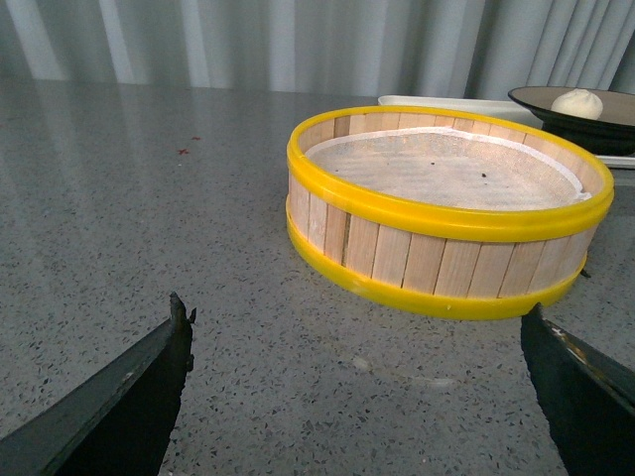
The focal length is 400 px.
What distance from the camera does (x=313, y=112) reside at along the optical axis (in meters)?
0.62

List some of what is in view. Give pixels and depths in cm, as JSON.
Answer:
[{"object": "bun", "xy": [577, 102], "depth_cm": 42.9}]

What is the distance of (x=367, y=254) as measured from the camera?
21.8 centimetres

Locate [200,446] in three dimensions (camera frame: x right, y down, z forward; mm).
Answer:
(-45, 79, 154)

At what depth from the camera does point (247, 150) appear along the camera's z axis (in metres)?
0.45

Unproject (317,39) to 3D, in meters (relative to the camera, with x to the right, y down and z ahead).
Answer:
(0.000, -0.366, 0.703)

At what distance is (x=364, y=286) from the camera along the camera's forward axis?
0.748ft

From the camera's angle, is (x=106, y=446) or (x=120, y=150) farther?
(x=120, y=150)

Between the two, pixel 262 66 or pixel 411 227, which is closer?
pixel 411 227

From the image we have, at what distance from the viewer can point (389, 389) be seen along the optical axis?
18.0 cm

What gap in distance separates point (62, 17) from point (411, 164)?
70.3cm

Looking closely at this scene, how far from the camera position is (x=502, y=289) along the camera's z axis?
0.21 metres

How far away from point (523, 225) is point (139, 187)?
30.5 centimetres

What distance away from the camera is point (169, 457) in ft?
0.49

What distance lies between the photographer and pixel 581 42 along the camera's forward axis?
0.67m

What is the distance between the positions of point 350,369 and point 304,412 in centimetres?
3.2

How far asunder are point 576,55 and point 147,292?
2.603ft

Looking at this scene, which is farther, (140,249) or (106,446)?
(140,249)
